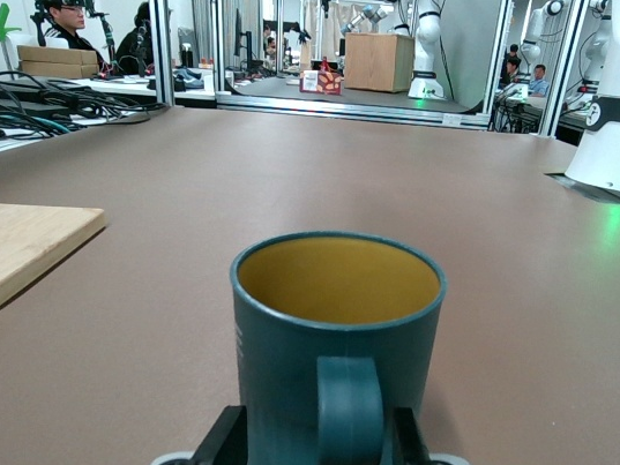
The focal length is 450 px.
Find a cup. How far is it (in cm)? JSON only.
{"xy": [337, 308], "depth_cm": 20.8}
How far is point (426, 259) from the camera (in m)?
0.182
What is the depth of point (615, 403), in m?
0.255
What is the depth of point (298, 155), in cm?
83.9
